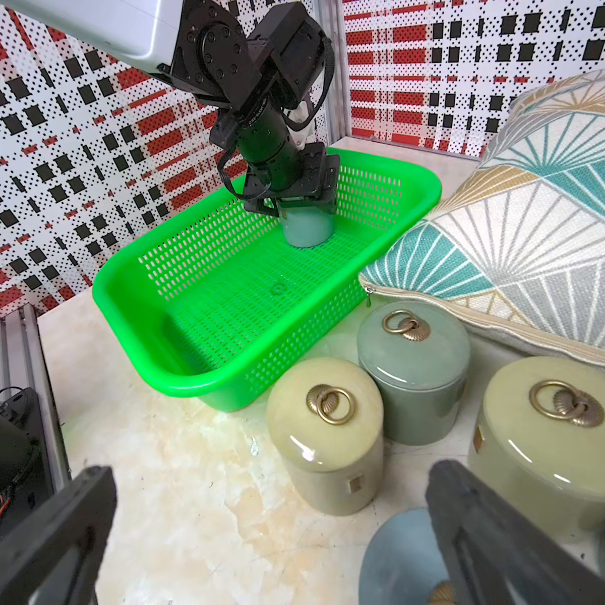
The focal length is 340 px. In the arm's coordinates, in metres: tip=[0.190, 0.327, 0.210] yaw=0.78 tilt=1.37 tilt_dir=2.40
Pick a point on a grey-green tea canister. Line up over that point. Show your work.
Grey-green tea canister: at (307, 230)
Where the gripper would land: below the picture
Error right in the picture ≈ 0.026 m
Error up in the picture ≈ 0.390 m
Picture right, in the arm's axes = (cos(yaw), sin(yaw)) = (cos(0.78), sin(0.78)) = (0.711, 0.703)
Picture up, in the arm's axes = (-sin(yaw), cos(yaw)) = (-0.703, 0.711)
Move = error right × picture right + error up × picture up = 0.026 × (0.711, 0.703) + 0.390 × (-0.703, 0.711) = (-0.256, 0.296) m
Target = tip + move = (0.190, 0.327) + (-0.256, 0.296) = (-0.066, 0.623) m
Length of the move = √((-0.256)² + 0.296²) = 0.391 m
Lined up before the move (within 0.02 m)? 0.391 ≥ 0.02, so no
